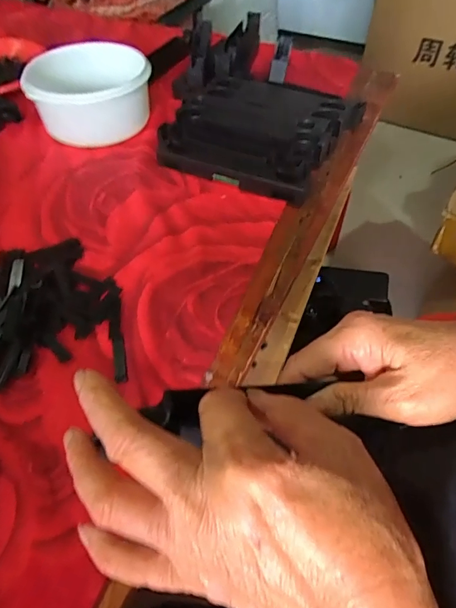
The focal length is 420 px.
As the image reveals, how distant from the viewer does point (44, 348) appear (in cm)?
36.5

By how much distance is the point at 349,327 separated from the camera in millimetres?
241

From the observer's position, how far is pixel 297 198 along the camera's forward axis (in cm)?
48.6

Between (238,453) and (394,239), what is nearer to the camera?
(238,453)

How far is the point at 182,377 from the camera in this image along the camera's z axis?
349 millimetres

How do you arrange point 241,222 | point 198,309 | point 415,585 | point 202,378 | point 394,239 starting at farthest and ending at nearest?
point 394,239
point 241,222
point 198,309
point 202,378
point 415,585

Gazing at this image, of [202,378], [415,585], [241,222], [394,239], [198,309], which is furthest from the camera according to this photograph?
[394,239]

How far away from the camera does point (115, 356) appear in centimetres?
36.5

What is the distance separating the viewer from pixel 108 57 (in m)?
0.581

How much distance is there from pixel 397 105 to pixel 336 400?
1.389 meters

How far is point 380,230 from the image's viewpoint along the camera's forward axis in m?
1.169

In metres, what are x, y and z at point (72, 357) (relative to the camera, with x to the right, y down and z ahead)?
(-0.136, 0.047, 0.364)

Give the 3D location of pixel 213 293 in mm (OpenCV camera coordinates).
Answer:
(-14, -11, 403)

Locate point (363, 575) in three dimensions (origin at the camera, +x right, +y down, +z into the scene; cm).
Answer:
(4.7, 9.4, 14.4)

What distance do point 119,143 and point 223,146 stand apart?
14.7cm

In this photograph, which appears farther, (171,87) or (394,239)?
(394,239)

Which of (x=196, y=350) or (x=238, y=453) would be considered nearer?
(x=238, y=453)

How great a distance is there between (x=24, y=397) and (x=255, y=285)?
0.226m

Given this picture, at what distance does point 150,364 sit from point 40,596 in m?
0.170

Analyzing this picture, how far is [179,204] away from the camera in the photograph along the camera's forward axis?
0.485 m

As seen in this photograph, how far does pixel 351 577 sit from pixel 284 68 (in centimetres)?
62.3

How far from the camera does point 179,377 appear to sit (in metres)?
0.349

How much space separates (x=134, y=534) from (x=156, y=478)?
0.089 feet
